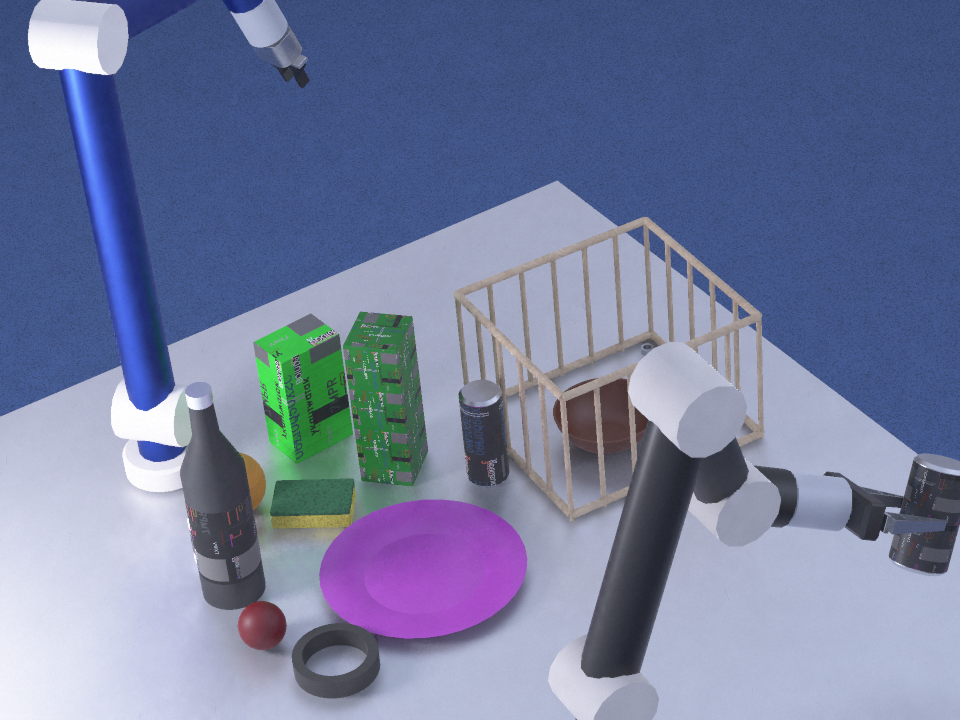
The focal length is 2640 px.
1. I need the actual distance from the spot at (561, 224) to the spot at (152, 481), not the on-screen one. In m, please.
roughly 0.76 m
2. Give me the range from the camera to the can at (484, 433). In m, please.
Estimated at 3.22 m.
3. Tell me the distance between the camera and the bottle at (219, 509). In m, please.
Roughly 3.04 m.
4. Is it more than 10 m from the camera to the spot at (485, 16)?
No
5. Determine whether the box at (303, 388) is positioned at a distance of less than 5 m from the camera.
Yes
